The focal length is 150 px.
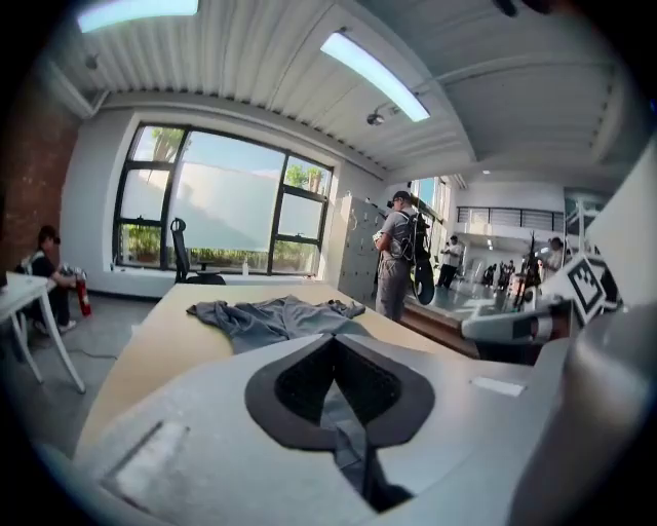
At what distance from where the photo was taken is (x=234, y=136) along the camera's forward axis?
1790 millimetres

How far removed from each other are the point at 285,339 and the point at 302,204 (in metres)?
2.526

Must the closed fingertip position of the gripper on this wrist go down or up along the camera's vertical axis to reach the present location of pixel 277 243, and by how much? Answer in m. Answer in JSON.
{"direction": "up", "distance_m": 0.298}

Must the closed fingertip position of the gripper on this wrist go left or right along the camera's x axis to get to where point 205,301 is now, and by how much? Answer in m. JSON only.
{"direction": "left", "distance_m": 0.569}

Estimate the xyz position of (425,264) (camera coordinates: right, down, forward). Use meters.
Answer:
(0.883, 0.057, 1.307)

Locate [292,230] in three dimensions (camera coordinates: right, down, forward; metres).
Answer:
(-0.666, -0.485, 2.627)

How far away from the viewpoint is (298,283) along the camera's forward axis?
93.56 inches

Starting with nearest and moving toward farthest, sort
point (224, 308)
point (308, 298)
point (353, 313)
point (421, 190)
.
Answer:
point (224, 308) → point (353, 313) → point (308, 298) → point (421, 190)

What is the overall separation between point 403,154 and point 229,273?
3.578 m

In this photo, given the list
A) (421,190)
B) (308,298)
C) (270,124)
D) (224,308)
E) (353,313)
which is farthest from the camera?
(421,190)

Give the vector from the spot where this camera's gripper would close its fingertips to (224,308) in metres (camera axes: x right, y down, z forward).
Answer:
(-0.388, 0.127, 0.368)

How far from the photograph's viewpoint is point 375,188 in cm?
309.3

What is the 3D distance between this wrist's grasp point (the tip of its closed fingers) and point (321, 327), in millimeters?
459

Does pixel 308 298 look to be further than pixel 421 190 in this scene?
No

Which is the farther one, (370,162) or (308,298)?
(370,162)

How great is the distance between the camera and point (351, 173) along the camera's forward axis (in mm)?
2704

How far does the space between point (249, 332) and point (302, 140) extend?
270.3 cm

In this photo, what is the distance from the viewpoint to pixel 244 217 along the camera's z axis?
2181 mm

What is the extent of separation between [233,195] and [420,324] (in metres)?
3.305

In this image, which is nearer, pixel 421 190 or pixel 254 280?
pixel 254 280

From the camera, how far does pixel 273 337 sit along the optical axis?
438 millimetres

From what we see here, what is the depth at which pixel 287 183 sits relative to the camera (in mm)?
2427

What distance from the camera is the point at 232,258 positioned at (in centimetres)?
219.4

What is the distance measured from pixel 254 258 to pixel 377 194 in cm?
275.7

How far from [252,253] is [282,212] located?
0.847m

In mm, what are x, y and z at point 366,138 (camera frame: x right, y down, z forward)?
(593, -1949, 2106)

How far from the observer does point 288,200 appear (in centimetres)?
249.3
